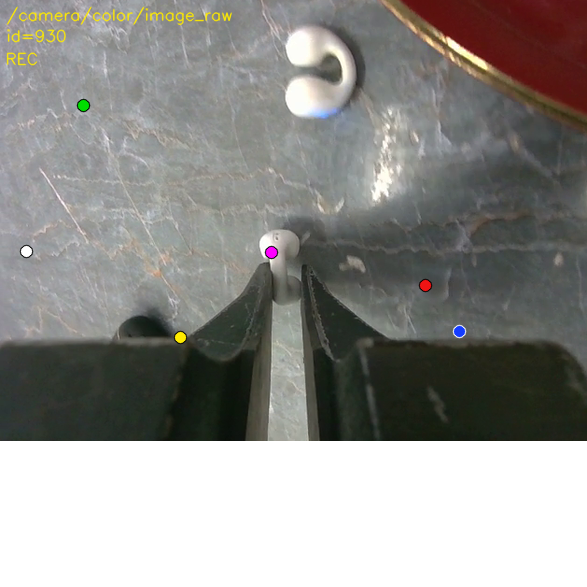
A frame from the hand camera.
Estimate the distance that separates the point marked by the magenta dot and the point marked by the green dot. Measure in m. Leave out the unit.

0.154

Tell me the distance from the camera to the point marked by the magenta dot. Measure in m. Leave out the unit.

0.146

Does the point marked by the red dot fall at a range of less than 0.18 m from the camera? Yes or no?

yes

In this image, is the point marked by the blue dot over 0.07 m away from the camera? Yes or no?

yes

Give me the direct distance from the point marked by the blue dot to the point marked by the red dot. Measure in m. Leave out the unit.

0.019

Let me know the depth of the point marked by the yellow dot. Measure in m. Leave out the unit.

0.226

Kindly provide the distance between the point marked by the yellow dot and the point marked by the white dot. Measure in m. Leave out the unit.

0.219

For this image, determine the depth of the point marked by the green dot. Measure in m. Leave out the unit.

0.212

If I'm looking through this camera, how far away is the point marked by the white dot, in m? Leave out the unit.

0.340

